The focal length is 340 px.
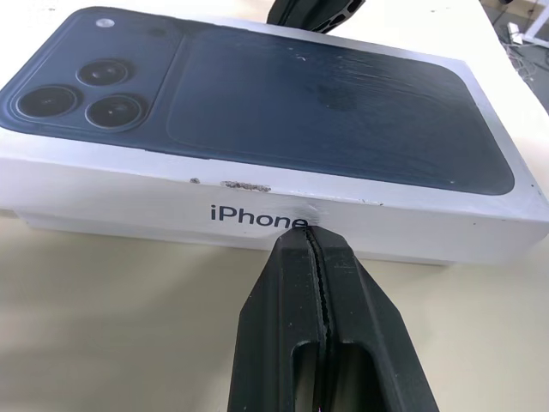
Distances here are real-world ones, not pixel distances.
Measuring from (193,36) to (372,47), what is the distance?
0.08 metres

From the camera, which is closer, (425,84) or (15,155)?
(15,155)

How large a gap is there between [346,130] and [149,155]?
63 mm

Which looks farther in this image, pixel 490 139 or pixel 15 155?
pixel 490 139

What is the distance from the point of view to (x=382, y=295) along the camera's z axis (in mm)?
68

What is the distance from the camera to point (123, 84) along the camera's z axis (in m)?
0.11

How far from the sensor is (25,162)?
89 mm

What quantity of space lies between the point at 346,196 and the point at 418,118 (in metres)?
0.06

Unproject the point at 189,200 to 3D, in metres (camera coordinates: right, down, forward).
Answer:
(-0.024, -0.002, 0.096)

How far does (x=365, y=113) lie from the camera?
0.398 ft

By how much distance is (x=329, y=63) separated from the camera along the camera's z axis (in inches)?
5.55

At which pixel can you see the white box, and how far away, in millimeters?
(257, 199), 94 millimeters

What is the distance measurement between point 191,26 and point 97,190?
8.7cm

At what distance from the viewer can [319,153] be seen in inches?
4.05

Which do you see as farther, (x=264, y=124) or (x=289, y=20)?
(x=289, y=20)

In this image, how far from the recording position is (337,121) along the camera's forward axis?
115mm

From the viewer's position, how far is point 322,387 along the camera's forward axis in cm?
6.2

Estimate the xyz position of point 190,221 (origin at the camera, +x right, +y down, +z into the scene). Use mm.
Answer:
(-26, 5, 104)
